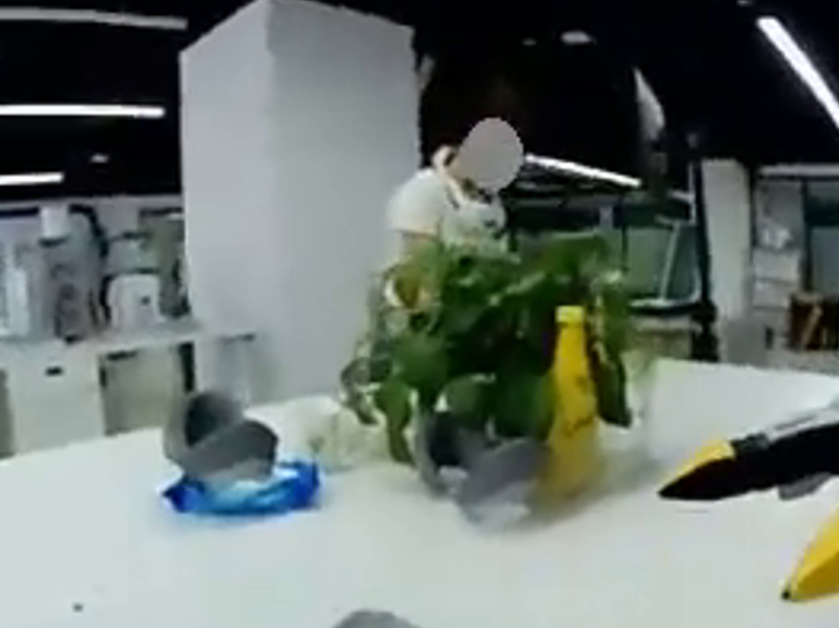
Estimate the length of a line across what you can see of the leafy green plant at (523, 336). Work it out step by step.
Real size ≈ 36.0 cm
Opposite edges: (350, 365), (630, 319)
Apparent size = sqrt((630 - 350)^2 + (365 - 319)^2) = 284 px
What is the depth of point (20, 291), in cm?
341.6
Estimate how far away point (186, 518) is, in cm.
72.7
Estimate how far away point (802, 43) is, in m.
3.210
